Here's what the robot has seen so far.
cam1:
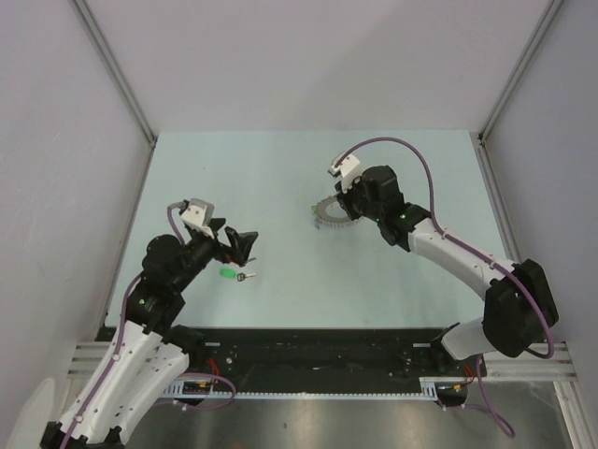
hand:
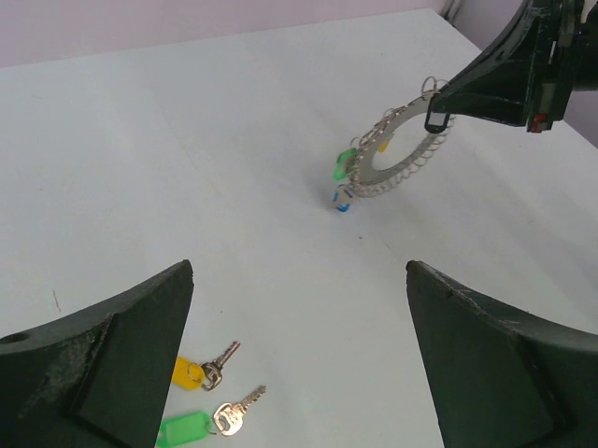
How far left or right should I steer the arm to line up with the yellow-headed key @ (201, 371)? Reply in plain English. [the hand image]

3.6 inches to the left, more or less.

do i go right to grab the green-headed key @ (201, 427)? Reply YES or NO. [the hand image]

NO

